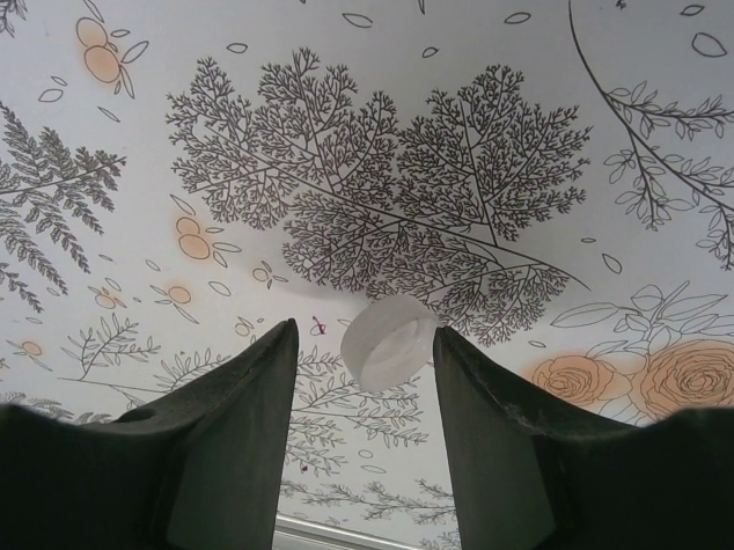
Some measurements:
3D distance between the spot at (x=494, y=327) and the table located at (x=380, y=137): 3 in.
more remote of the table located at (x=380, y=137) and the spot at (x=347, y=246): The spot at (x=347, y=246).
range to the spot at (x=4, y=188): 6 in.
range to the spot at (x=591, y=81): 4 in.
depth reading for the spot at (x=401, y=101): 5 in.
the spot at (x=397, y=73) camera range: 5 in.
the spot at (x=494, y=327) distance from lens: 6 in.
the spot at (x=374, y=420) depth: 8 in.
